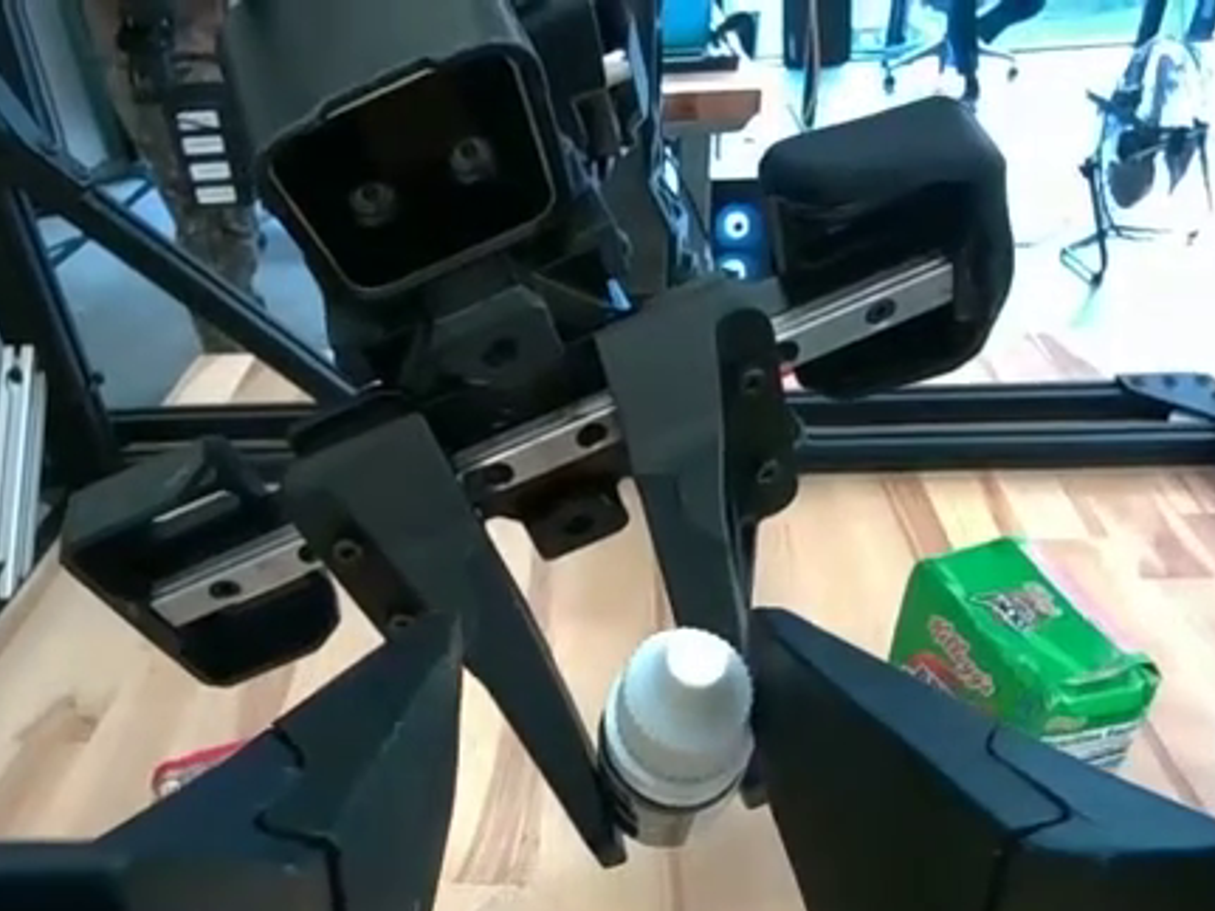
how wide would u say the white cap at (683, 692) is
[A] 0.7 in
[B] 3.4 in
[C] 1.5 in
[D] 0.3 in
A
